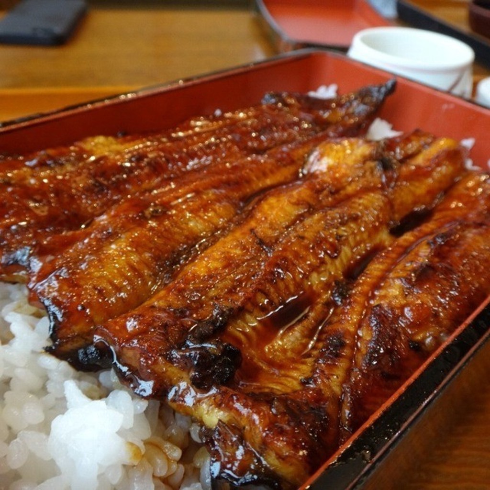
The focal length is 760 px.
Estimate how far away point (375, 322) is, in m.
0.259
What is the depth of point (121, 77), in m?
0.467
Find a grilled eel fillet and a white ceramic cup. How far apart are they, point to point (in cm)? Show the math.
Grilled eel fillet: at (273, 302), depth ≈ 26.1 cm
White ceramic cup: at (417, 56), depth ≈ 44.5 cm
Gap across the image ≈ 15.9 cm
Depth gap = 44.5 - 26.1 = 18.4 cm
Distance = √(gap across the image² + depth gap²) = √(15.9² + 18.4²) = 24.3 cm
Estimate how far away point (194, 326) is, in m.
0.246
